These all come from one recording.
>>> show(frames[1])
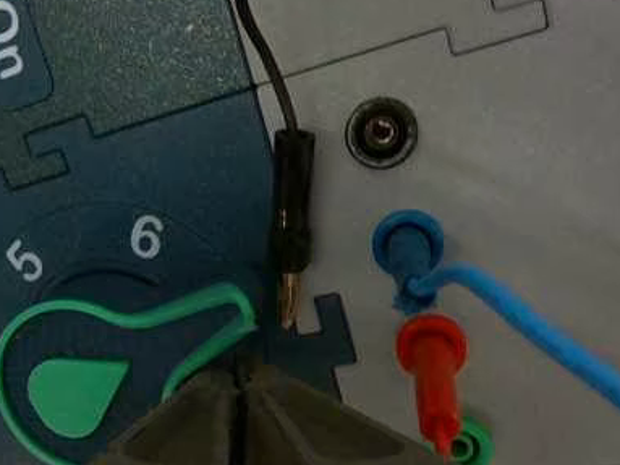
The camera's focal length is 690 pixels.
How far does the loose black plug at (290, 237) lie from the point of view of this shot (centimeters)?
14.0 centimeters
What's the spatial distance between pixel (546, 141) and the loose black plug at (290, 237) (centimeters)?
5.0 centimeters
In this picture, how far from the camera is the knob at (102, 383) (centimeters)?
13.7 centimeters
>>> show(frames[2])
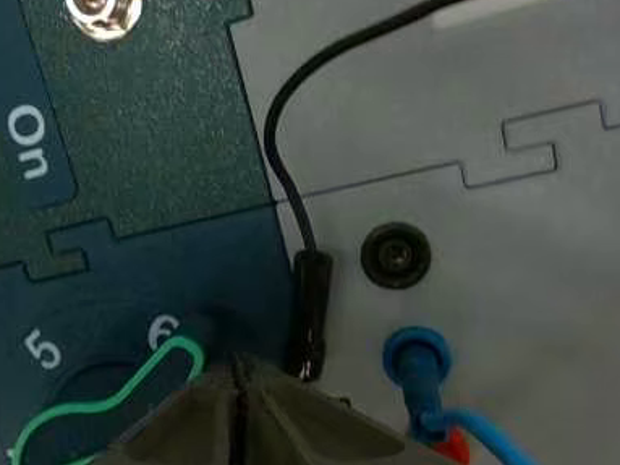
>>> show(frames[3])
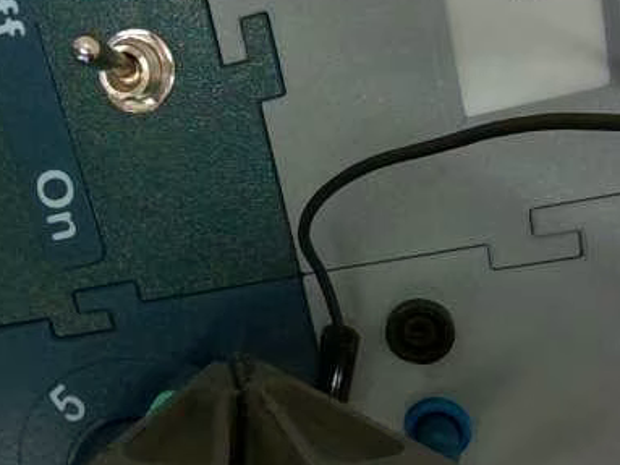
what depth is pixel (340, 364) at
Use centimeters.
14.4 centimeters
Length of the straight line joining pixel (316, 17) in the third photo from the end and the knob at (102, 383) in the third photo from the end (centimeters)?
8.5 centimeters
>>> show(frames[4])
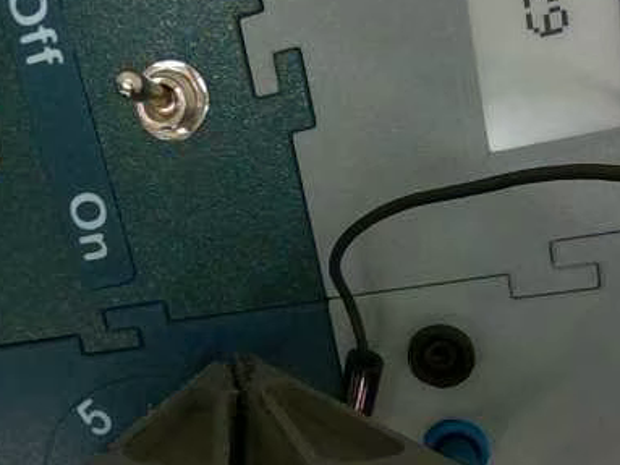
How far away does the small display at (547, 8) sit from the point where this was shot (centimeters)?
13.8 centimeters
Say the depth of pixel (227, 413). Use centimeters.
10.4 centimeters
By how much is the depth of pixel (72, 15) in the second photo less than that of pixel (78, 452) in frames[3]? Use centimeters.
2.5 centimeters
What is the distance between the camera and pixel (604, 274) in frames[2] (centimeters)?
14.2 centimeters
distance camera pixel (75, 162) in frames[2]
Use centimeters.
14.9 centimeters
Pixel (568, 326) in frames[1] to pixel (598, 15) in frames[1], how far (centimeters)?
5.8 centimeters
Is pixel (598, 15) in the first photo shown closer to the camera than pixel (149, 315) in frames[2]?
yes
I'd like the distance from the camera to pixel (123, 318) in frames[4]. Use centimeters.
16.2 centimeters
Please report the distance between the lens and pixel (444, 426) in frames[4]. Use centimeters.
15.7 centimeters
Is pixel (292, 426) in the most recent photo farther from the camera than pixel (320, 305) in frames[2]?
no
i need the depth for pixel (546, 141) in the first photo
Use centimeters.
13.6 centimeters
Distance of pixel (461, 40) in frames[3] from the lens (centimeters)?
13.5 centimeters
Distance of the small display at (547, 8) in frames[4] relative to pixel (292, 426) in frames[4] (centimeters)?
9.2 centimeters
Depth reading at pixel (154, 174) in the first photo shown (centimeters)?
14.7 centimeters
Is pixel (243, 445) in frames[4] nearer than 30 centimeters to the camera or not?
yes
